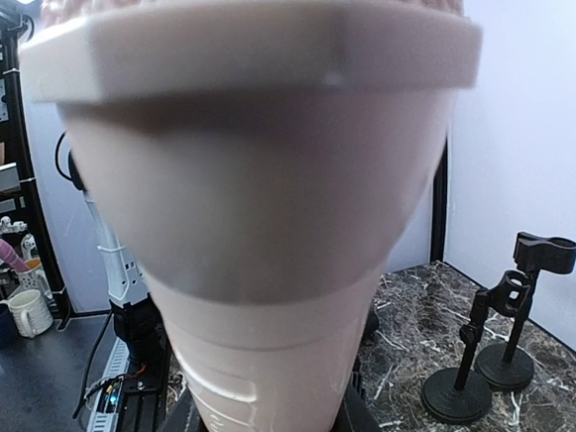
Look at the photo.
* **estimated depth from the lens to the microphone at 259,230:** 0.041 m
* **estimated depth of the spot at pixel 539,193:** 0.544 m
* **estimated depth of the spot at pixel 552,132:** 0.487 m
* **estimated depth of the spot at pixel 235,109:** 0.033 m
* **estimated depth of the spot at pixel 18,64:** 0.530 m
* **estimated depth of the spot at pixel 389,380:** 0.488 m
